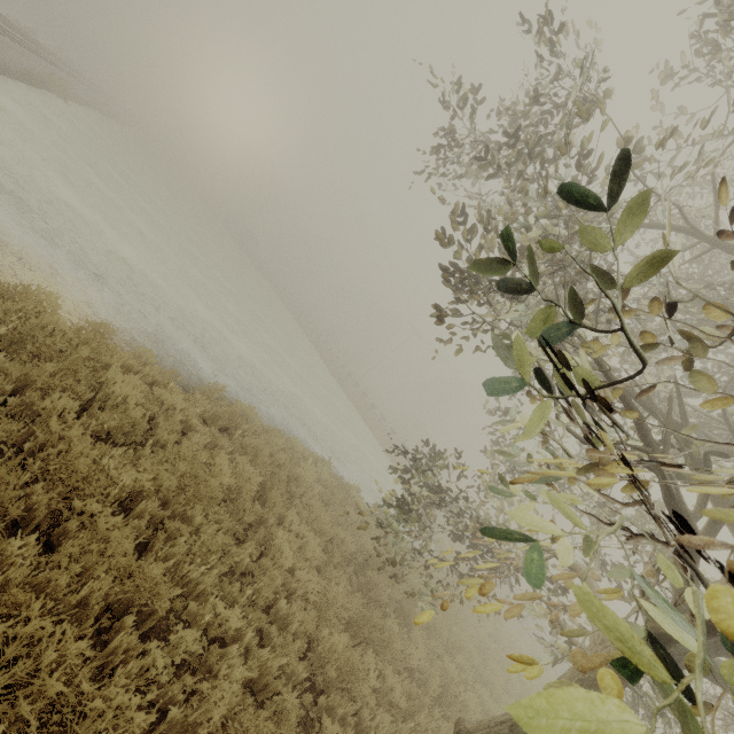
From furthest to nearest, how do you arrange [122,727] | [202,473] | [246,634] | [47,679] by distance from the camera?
1. [202,473]
2. [246,634]
3. [122,727]
4. [47,679]

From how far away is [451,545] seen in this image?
64.1ft

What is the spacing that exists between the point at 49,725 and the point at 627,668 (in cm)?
391

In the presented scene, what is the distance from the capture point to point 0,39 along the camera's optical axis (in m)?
16.0

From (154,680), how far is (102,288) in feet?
27.4

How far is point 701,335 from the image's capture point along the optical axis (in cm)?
176

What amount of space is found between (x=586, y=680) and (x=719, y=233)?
181 inches

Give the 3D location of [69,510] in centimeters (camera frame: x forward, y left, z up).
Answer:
(396, 321, -155)

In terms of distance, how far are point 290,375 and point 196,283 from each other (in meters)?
6.62

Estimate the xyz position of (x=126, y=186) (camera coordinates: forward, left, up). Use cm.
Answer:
(2236, 1464, 1101)

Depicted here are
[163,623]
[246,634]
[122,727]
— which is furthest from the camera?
[246,634]

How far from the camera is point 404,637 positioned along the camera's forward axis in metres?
6.79

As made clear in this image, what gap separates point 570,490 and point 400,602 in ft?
16.2

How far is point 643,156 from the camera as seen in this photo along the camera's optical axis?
258 inches

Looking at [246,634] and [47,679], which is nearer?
[47,679]

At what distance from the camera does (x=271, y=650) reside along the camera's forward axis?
432cm

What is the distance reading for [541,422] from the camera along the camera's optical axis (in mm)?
1236

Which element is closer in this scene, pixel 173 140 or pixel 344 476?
pixel 344 476

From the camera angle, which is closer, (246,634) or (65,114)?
(246,634)

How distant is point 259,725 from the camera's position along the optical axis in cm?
364

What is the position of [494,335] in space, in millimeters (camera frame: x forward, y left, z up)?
(1141, -397, 98)

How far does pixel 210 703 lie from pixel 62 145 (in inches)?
903
